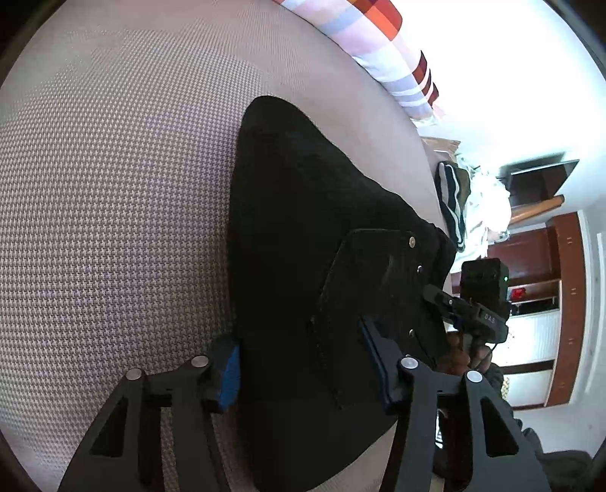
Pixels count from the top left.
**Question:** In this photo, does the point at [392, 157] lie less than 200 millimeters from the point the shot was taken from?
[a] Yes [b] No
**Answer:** b

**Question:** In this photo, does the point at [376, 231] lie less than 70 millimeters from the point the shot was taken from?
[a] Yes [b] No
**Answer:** b

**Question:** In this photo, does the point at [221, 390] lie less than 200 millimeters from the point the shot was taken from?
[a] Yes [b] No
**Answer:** a

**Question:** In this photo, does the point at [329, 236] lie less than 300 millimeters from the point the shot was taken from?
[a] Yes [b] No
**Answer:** a

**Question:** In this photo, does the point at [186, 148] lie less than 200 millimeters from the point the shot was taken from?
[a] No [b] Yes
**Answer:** b

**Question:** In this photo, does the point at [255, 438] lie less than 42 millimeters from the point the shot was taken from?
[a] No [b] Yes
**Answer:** a

